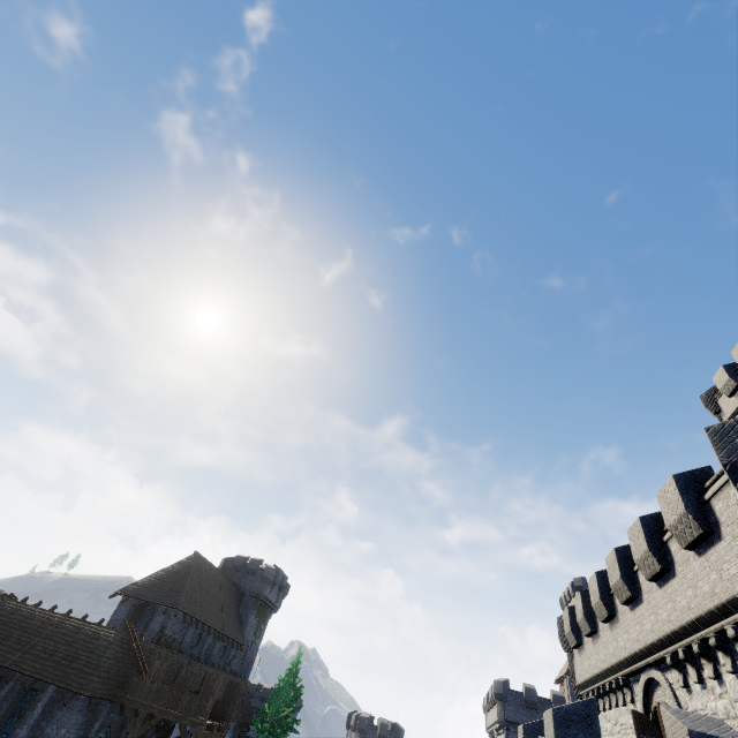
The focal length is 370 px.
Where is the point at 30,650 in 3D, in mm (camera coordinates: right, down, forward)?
(-22013, 18337, 24000)

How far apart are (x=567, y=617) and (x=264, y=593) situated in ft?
124

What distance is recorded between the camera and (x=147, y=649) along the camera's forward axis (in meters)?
27.7

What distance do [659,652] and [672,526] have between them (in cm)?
546

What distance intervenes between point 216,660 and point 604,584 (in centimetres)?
4011

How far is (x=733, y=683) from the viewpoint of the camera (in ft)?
32.6

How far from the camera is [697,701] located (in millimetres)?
11391

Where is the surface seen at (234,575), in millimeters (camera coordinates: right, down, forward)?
(-17521, 26995, 48125)

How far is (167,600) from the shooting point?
3328cm

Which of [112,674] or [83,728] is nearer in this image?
[83,728]

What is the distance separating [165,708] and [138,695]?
211cm

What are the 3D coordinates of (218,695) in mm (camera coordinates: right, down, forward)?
(-14299, 31063, 35062)

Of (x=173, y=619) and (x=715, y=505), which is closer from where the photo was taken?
(x=715, y=505)

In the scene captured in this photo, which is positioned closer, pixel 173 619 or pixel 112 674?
pixel 112 674

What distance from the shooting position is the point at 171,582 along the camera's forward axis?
116ft

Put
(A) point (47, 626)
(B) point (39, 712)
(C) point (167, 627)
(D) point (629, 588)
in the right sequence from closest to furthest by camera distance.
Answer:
(D) point (629, 588), (B) point (39, 712), (A) point (47, 626), (C) point (167, 627)

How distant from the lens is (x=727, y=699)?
10.2m

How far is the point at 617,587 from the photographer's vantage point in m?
15.4

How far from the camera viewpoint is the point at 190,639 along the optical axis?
3484 cm

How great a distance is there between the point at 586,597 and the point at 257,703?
219ft

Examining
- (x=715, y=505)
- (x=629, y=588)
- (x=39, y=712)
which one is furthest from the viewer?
(x=39, y=712)

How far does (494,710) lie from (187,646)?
40.4 m

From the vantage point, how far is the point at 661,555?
12789 mm
